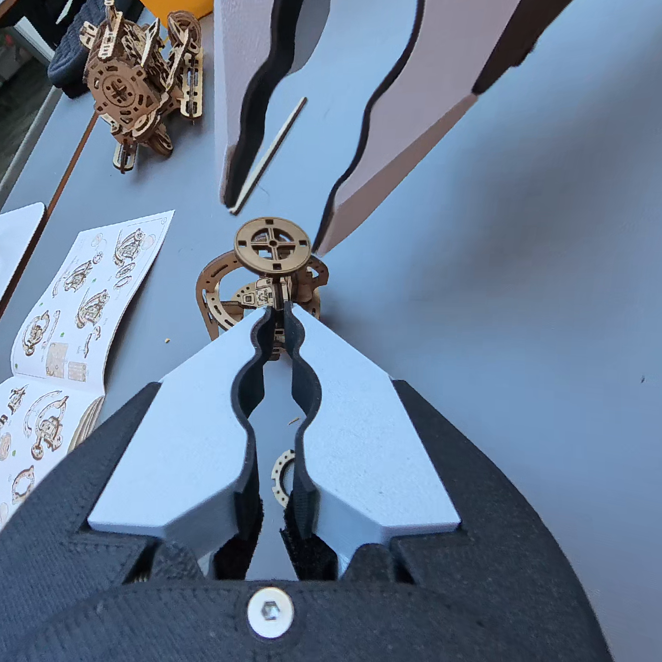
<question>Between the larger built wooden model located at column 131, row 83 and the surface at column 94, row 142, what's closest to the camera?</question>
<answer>Between the larger built wooden model located at column 131, row 83 and the surface at column 94, row 142, the one that comes first in depth is the larger built wooden model located at column 131, row 83.</answer>
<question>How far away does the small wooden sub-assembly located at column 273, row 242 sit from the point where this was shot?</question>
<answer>From where the picture was taken, the small wooden sub-assembly located at column 273, row 242 is about 149 mm away.</answer>
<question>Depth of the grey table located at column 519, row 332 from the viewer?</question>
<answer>From where the picture was taken, the grey table located at column 519, row 332 is about 155 mm away.</answer>
